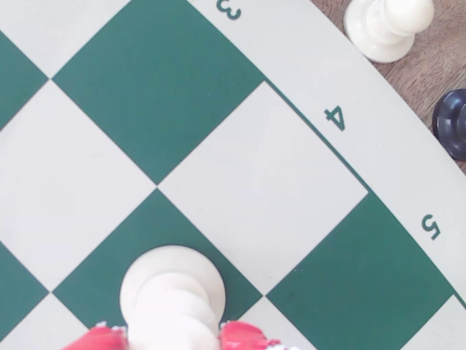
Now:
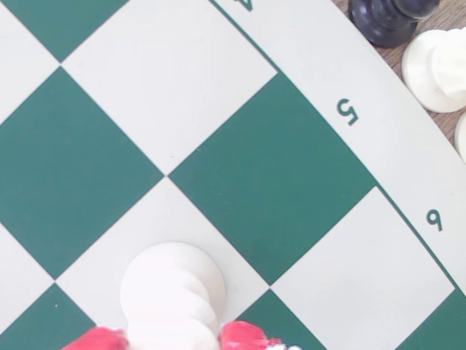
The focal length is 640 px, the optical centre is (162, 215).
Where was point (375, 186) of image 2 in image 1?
[453, 294]
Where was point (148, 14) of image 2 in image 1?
[244, 134]
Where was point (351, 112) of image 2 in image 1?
[434, 227]
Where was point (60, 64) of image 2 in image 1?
[157, 186]
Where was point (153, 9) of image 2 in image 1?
[248, 128]
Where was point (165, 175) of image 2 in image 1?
[263, 295]
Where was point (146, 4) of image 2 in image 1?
[242, 124]
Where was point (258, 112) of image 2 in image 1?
[350, 232]
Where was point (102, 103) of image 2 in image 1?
[200, 226]
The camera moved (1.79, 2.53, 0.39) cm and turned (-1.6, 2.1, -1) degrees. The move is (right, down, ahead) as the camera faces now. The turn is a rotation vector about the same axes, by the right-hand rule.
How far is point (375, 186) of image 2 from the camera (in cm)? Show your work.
In image 1: (453, 294)
Lens distortion: too large to triangulate
Depth by eye ≈ 15.1 cm
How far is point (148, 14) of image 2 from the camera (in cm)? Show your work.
In image 1: (244, 134)
Lens distortion: too large to triangulate
Depth by eye ≈ 14.8 cm
